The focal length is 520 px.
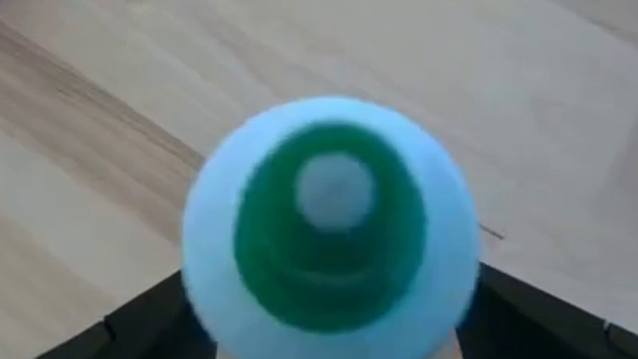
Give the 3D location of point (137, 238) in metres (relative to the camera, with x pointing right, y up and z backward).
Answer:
(-0.051, -0.017, -0.143)

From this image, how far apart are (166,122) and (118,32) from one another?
33 mm

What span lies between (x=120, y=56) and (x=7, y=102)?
1.46 inches

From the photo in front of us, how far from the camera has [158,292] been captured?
84 mm

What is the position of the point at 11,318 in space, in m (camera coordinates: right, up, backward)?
(-0.086, -0.039, -0.140)

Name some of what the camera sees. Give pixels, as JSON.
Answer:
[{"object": "green cap", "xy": [330, 243]}]

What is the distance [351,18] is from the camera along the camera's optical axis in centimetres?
15.4

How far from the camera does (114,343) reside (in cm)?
6.6

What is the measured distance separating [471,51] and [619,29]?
0.04 m

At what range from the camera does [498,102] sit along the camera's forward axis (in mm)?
148

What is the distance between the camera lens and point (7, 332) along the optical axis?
0.456 feet

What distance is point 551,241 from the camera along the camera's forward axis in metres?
0.14

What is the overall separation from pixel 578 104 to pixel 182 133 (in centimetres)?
11.1

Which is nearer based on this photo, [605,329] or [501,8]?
[605,329]

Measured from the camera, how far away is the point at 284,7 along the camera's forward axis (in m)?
0.15

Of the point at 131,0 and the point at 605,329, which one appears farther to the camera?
the point at 131,0

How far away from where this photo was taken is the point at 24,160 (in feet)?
0.48
